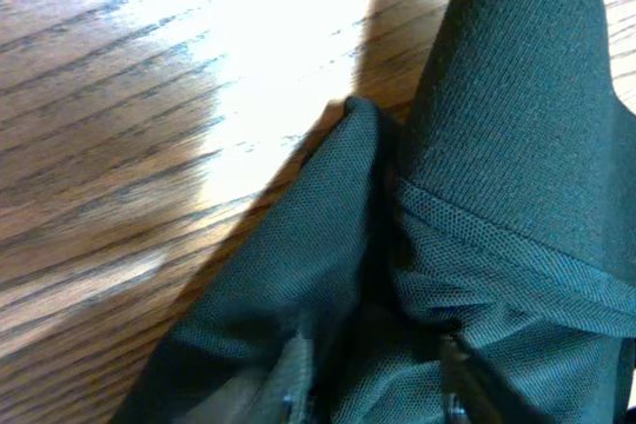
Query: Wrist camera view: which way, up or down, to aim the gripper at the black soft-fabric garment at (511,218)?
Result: Up.
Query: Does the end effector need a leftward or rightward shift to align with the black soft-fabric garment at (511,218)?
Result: Right.
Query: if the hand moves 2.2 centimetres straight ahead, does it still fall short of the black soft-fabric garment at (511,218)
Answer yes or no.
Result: No.
